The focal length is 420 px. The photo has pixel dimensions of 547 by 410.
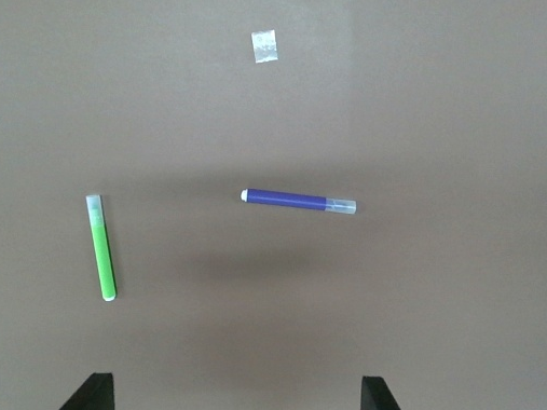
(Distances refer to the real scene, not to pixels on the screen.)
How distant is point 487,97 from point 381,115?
0.384ft

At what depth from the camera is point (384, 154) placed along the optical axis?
1.568 ft

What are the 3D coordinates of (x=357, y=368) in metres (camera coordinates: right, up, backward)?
(0.112, -0.217, -0.545)

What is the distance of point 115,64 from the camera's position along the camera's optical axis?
44.6 cm

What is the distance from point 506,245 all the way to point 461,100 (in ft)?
0.609

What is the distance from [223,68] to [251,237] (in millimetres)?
192

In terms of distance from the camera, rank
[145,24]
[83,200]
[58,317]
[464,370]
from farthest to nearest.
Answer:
[464,370], [58,317], [83,200], [145,24]

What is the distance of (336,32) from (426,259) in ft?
0.926

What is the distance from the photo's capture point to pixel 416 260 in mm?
510

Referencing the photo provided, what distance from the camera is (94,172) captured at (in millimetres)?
473

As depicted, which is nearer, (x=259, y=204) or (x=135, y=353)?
(x=259, y=204)

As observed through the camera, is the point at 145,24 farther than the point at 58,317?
No

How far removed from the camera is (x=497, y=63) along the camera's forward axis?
1.502ft

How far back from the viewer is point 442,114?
1.540ft

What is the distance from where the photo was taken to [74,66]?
44.5 centimetres

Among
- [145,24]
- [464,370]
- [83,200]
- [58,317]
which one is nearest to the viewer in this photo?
[145,24]

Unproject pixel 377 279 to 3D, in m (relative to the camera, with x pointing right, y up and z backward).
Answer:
(0.128, -0.093, -0.515)

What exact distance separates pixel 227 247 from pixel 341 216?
14.1 centimetres

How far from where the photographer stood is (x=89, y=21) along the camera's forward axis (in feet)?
1.426

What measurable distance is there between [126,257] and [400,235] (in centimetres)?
33.1

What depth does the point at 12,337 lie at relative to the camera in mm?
520

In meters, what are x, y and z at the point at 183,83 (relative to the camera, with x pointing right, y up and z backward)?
(-0.096, 0.130, -0.453)
